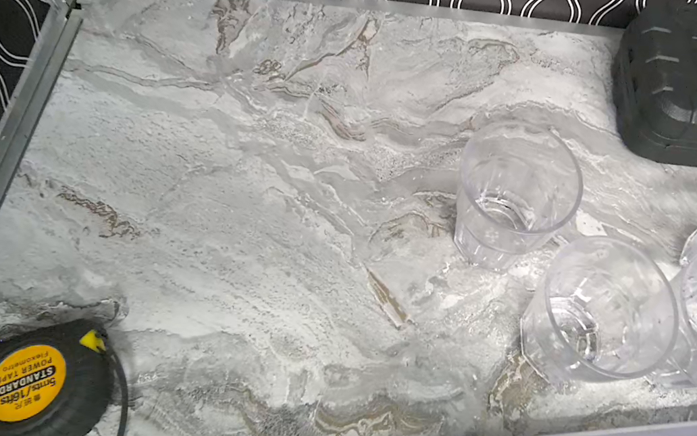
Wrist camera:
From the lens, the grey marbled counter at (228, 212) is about 38.5cm away.
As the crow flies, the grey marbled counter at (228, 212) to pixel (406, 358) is 17.5cm.
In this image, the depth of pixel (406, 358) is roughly 32.3cm.
